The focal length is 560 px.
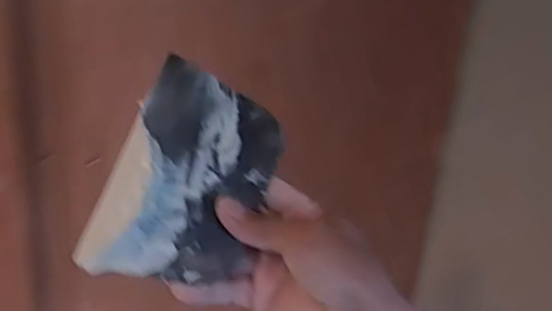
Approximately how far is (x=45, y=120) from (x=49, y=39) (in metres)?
0.094

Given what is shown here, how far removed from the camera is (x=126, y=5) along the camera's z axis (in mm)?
610

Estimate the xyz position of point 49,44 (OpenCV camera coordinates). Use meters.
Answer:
(-0.243, -0.119, 0.605)

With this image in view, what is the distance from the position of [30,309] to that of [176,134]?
1.622ft

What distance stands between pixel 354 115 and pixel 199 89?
32.9 centimetres

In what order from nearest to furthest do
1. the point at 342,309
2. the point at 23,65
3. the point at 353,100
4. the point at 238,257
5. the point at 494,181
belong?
the point at 342,309 < the point at 238,257 < the point at 494,181 < the point at 23,65 < the point at 353,100

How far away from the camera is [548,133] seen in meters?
0.470

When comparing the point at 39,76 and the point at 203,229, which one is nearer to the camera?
the point at 203,229

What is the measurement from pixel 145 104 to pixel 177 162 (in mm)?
43

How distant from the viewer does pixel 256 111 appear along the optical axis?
39.1 cm

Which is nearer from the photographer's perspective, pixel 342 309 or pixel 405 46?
pixel 342 309

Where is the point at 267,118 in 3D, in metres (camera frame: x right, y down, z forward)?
(-0.006, -0.026, 0.394)

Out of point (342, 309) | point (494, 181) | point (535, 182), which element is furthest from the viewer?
point (494, 181)

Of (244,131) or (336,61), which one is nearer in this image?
(244,131)

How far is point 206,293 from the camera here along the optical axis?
1.220 ft

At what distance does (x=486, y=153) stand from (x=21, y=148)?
20.08 inches

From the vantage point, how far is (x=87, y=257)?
0.350 metres

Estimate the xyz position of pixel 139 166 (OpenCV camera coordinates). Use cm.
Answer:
(-8.8, 0.7, 36.1)

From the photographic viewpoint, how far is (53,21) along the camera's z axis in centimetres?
59.7

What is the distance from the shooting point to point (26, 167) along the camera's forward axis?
25.94 inches

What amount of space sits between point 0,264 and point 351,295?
0.530 metres

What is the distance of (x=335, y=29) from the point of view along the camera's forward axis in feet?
2.204

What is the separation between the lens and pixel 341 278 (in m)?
0.346
